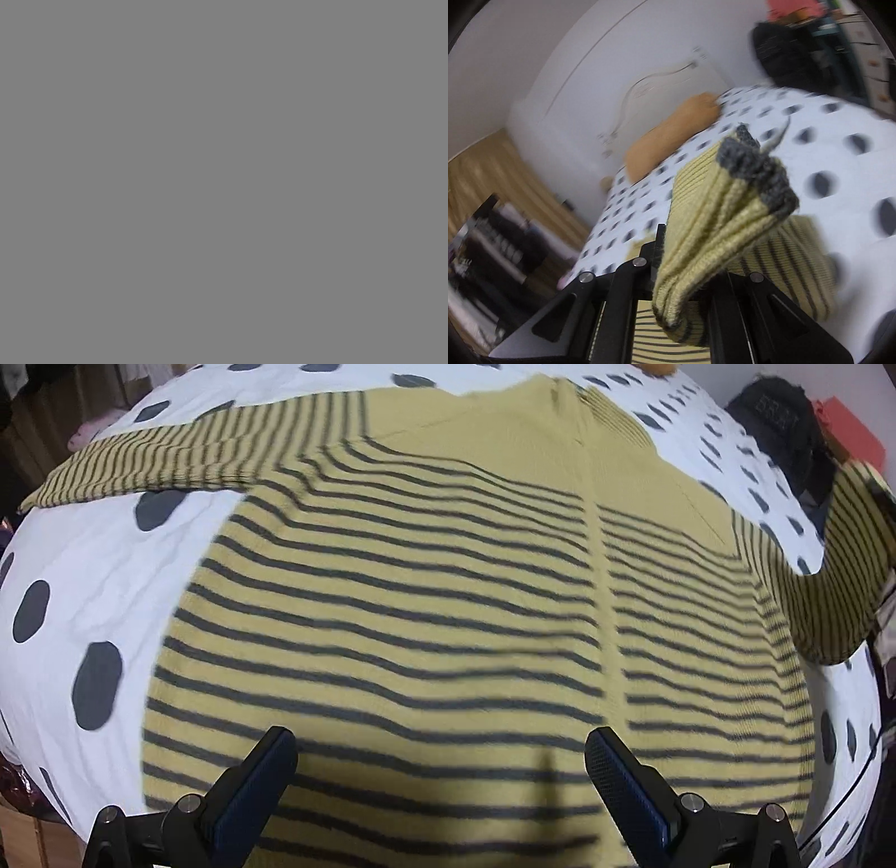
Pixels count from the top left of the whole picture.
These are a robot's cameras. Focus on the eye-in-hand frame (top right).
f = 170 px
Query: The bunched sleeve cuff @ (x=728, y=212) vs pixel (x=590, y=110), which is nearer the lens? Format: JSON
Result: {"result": "bunched sleeve cuff @ (x=728, y=212)"}
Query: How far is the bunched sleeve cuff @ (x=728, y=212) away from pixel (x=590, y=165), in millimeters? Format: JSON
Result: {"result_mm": 2279}
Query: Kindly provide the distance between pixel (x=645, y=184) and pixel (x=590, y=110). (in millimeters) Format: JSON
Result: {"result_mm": 1365}
